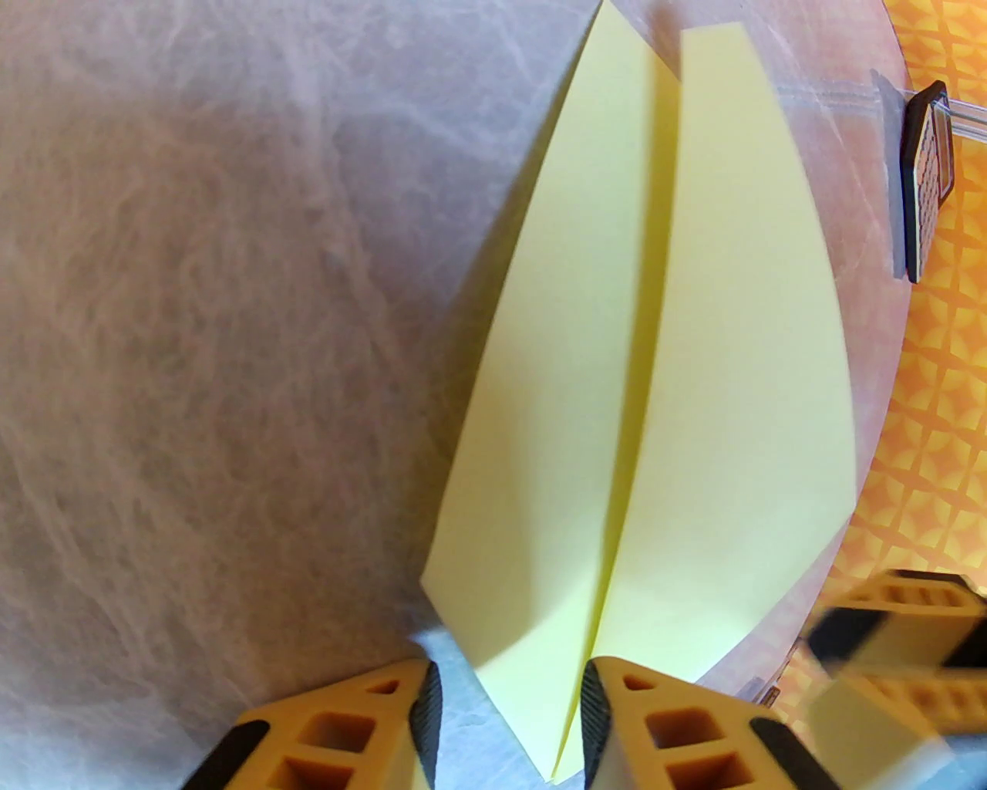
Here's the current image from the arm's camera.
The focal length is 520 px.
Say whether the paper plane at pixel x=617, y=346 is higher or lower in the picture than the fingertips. The paper plane at pixel x=617, y=346 is higher in the picture.
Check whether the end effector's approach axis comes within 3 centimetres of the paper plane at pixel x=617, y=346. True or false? false
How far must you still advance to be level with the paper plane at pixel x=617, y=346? Estimated 2.7 centimetres.
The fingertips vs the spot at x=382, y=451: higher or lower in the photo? In the photo, the fingertips appear lower than the spot at x=382, y=451.
